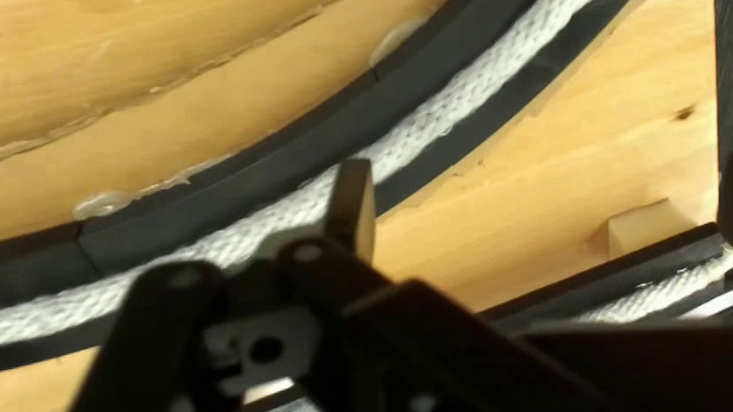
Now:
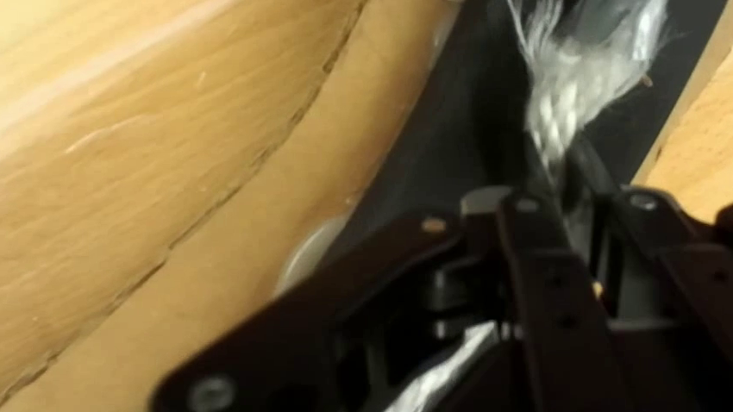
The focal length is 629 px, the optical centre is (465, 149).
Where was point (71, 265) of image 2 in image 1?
[218, 12]
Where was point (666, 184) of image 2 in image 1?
[602, 71]
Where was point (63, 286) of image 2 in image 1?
[208, 26]
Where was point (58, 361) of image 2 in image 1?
[236, 58]
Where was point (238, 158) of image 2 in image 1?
out of view
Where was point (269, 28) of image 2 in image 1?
out of view
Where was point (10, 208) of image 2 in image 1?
out of view
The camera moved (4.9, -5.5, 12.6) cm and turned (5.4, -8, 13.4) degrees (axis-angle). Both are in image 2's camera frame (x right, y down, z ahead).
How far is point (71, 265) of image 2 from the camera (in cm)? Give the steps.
In image 1: (218, 12)
Lens distortion: small
Corrected for the turn = (218, 12) rotated by (-5.4, 8, -13.4) degrees = (300, 125)
Shift in x = 300 - 71 = 229 px
Pixels from centre = 300 - 465 = -165 px
Depth = (focal length · move right - pixels from centre · move ahead) / shift = (629 · 4.9 - (-165) · 12.6) / 229 = (3082.1 - (-2079)) / 229 = 5161.1 / 229 = 22.5 cm
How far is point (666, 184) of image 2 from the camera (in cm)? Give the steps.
In image 1: (602, 71)
Lens distortion: small
Corrected for the turn = (602, 71) rotated by (-5.4, 8, -13.4) degrees = (679, 88)
Shift in y = 88 - 184 = -96 px
Pixels from centre = 88 - 149 = -61 px
Depth = (focal length · move down - pixels from centre · move ahead) / shift = (629 · (-5.5) - (-61) · 12.6) / (-96) = (-3459.5 - (-768.6)) / (-96) = -2690.9 / (-96) = 28.0 cm
